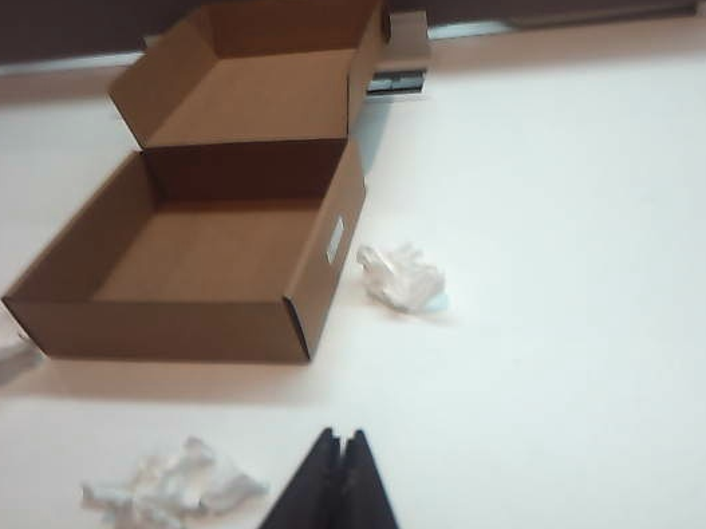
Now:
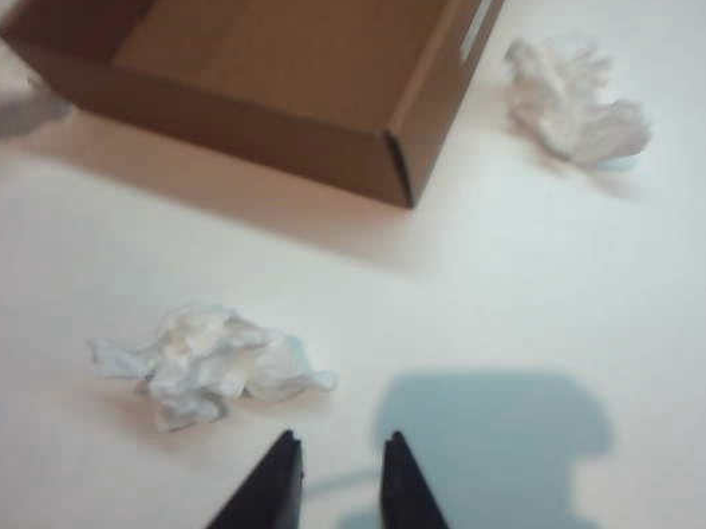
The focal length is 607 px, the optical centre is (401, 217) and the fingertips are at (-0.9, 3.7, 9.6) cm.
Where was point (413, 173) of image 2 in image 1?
[306, 332]
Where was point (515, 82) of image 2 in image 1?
[364, 271]
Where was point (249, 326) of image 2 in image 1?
[202, 444]
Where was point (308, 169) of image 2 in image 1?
[234, 350]
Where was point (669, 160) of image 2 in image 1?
[466, 298]
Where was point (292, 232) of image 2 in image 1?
[225, 399]
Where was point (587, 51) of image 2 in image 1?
[405, 246]
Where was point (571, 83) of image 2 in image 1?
[397, 264]
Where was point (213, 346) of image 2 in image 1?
[177, 463]
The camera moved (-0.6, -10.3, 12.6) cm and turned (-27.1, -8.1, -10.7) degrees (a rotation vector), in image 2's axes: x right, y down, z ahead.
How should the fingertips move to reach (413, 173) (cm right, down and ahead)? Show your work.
Match in image 1: (306, 332)
Lens distortion: small
With the camera's turn undone = (306, 332) rotated by (27.1, 8.1, 10.7) degrees = (400, 28)
Shift in y = 28 - 173 = -145 px
Pixels from centre = 28 - 217 = -189 px
Depth = (focal length * move down - pixels from centre * move ahead) / shift = (607 * (-10.3) - (-189) * 12.6) / (-145) = (-6252.1 - (-2381.4)) / (-145) = -3870.7 / (-145) = 26.7 cm
Right of the camera = (x - centre x) * depth / focal length = (413 - 401) * 26.7 / 607 = 0.5 cm
Down from the camera = (y - centre y) * depth / focal length = (173 - 217) * 26.7 / 607 = -1.9 cm
Offset = (right, down, depth) - fingertips = (0.5, -1.9, 26.7) - (-0.9, 3.7, 9.6) = (1.4, -5.6, 17.1) cm
Would closing now pinch that exact spot? no
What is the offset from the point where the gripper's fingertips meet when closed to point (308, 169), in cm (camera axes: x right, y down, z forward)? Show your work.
Match in image 1: (234, 350)
Lens distortion: small
With the camera's turn undone = (234, 350) rotated by (27.1, 8.1, 10.7) degrees = (328, 33)
Shift in y = 33 - 169 = -136 px
Pixels from centre = 33 - 217 = -184 px
Depth = (focal length * move down - pixels from centre * move ahead) / shift = (607 * (-10.3) - (-184) * 12.6) / (-136) = (-6252.1 - (-2318.4)) / (-136) = -3933.7 / (-136) = 28.9 cm
Right of the camera = (x - centre x) * depth / focal length = (308 - 401) * 28.9 / 607 = -4.4 cm
Down from the camera = (y - centre y) * depth / focal length = (169 - 217) * 28.9 / 607 = -2.3 cm
Offset = (right, down, depth) - fingertips = (-4.4, -2.3, 28.9) - (-0.9, 3.7, 9.6) = (-3.5, -6.0, 19.3) cm
Would closing now pinch that exact spot? no
